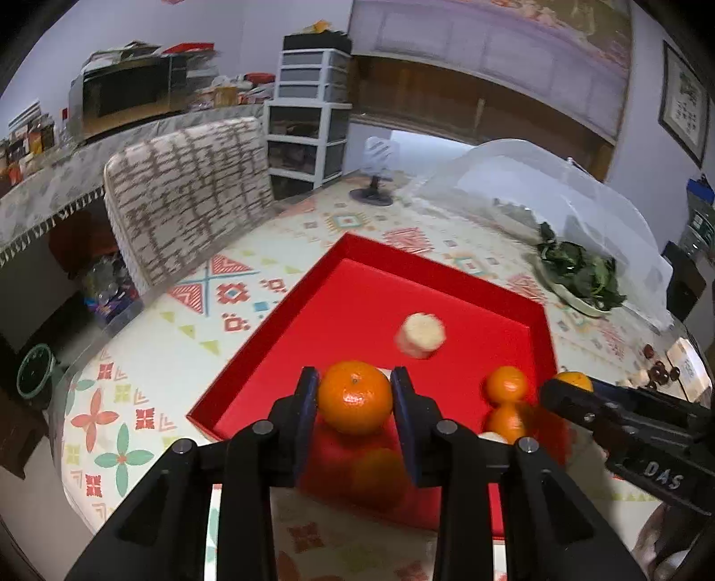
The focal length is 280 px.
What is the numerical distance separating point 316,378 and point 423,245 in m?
0.299

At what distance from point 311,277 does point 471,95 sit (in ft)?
4.985

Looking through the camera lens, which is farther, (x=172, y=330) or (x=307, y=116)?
(x=307, y=116)

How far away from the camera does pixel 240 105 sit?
1.011 meters

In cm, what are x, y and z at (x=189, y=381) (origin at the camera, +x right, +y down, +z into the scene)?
(-12.2, 5.7, 17.0)

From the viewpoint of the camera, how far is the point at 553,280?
0.326 m

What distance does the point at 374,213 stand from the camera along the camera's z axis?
41.9 cm

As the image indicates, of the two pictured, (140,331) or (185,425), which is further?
(140,331)

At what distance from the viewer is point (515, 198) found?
0.466m

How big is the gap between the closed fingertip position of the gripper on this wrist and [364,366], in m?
0.020

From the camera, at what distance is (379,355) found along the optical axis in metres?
0.214

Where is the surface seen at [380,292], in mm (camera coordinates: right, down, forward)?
(24, -10, 270)

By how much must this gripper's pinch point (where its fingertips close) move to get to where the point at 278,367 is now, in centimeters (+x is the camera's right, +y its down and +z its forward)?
(-5.6, 1.2, 6.1)

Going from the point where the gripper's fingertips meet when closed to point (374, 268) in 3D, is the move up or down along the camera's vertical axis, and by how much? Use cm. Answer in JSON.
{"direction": "up", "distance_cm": 7.3}

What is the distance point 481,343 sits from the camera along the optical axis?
9.41 inches

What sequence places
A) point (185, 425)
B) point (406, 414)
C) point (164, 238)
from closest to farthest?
point (406, 414) → point (185, 425) → point (164, 238)

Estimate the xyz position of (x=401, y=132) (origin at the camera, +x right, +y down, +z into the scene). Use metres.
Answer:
(0.158, -0.590, 0.809)

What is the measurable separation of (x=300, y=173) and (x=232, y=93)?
0.601 metres

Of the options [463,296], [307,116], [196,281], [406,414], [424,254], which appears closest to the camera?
[406,414]

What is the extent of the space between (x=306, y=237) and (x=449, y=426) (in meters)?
0.301

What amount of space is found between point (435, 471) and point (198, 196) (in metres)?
0.545

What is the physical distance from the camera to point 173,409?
15.1 centimetres

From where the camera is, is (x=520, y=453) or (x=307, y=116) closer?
(x=520, y=453)

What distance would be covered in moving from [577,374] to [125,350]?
34.8cm

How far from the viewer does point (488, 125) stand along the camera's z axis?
44.15 inches

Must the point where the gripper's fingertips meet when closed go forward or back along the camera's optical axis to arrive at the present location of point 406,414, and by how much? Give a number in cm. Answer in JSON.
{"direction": "back", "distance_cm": 4.5}

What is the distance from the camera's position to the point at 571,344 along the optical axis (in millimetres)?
260
